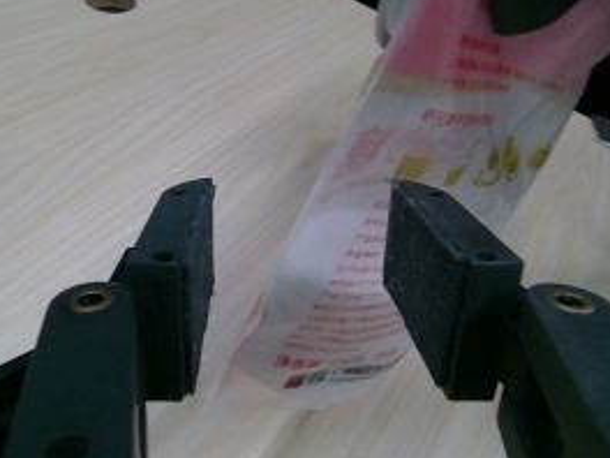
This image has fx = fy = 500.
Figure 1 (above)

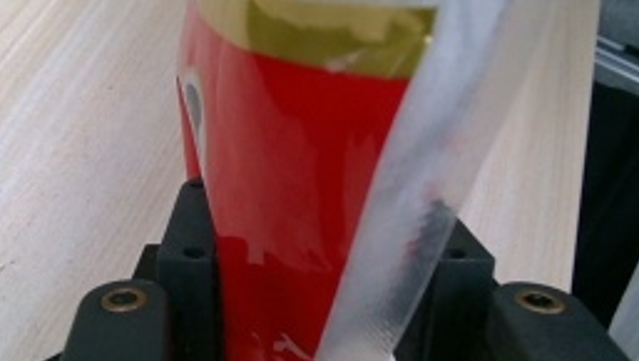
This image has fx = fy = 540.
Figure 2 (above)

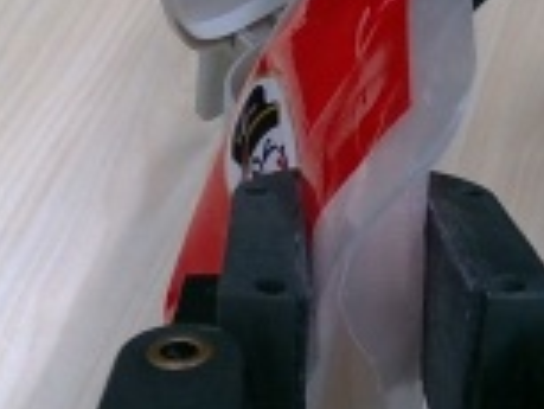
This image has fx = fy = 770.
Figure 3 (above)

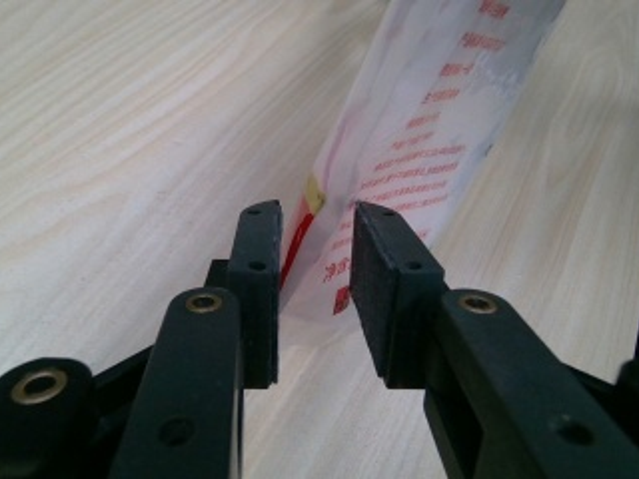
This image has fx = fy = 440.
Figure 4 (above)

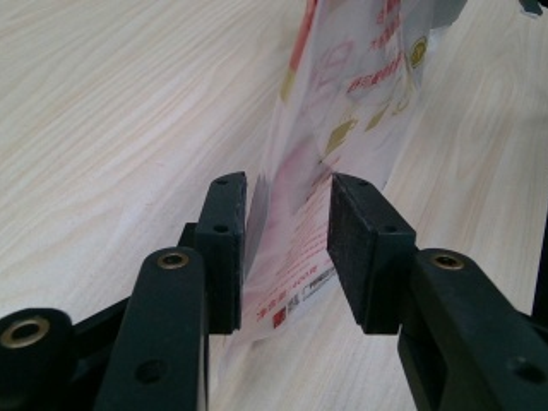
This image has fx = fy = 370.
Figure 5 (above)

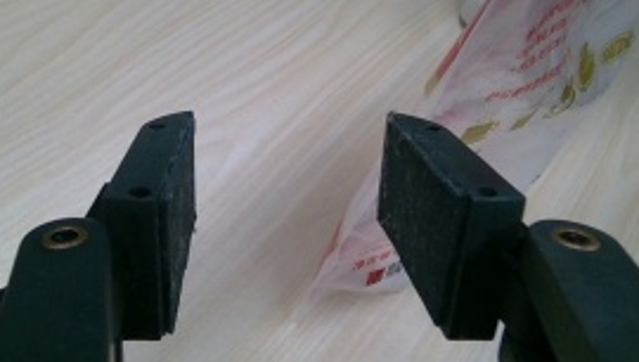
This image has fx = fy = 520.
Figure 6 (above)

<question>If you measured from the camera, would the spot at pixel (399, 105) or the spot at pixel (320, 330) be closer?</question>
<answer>The spot at pixel (320, 330).</answer>
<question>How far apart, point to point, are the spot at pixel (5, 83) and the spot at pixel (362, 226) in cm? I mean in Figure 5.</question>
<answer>28.3 cm.</answer>
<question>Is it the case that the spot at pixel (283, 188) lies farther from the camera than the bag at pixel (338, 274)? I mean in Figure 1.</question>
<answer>Yes.</answer>
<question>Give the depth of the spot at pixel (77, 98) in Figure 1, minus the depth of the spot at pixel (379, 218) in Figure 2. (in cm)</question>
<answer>29.9 cm.</answer>
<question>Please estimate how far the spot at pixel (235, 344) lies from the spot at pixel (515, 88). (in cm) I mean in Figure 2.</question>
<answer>20.3 cm.</answer>
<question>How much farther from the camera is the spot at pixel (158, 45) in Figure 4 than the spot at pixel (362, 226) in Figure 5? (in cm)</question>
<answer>15.6 cm.</answer>
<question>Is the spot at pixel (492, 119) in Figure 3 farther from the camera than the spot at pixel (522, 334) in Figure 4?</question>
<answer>Yes.</answer>
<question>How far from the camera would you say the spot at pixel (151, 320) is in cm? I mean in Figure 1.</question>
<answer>8.0 cm.</answer>
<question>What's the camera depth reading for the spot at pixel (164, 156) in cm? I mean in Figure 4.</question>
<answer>20.8 cm.</answer>
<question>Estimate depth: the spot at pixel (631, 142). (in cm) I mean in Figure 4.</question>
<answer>30.6 cm.</answer>
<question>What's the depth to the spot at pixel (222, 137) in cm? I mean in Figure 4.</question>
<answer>22.3 cm.</answer>
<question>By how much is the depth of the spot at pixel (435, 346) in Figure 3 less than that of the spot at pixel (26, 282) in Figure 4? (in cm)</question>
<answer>6.9 cm.</answer>
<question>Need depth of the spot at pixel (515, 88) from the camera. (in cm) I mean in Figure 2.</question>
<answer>24.9 cm.</answer>
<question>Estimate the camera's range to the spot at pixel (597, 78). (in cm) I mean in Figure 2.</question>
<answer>125.5 cm.</answer>
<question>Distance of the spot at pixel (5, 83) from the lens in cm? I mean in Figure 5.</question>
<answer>25.5 cm.</answer>
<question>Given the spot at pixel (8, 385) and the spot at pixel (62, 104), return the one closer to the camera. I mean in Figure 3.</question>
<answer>The spot at pixel (8, 385).</answer>
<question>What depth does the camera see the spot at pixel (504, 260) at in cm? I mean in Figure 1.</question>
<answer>8.1 cm.</answer>
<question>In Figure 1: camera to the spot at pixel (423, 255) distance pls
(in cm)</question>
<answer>9.5 cm.</answer>
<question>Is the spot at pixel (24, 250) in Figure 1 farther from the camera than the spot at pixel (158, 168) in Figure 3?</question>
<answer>No.</answer>
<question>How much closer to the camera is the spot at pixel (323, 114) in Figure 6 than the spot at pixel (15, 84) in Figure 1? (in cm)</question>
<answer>6.8 cm.</answer>
